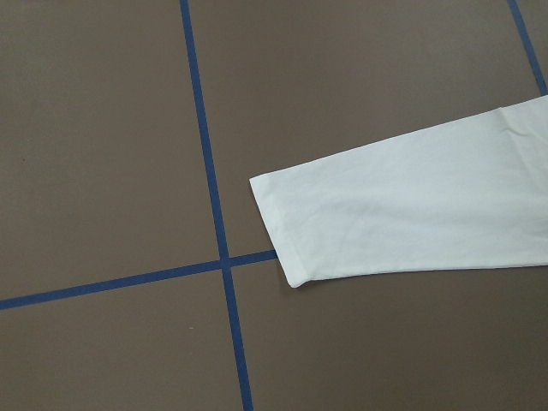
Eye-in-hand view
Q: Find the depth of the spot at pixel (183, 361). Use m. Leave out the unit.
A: 0.410
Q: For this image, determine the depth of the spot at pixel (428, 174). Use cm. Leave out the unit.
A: 44.6
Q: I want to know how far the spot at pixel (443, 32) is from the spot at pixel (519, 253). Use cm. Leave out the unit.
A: 27.3
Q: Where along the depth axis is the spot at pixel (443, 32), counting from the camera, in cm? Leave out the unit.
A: 48.1
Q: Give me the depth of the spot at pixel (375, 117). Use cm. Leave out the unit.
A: 46.0
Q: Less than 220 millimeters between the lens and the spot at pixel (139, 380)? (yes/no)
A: no
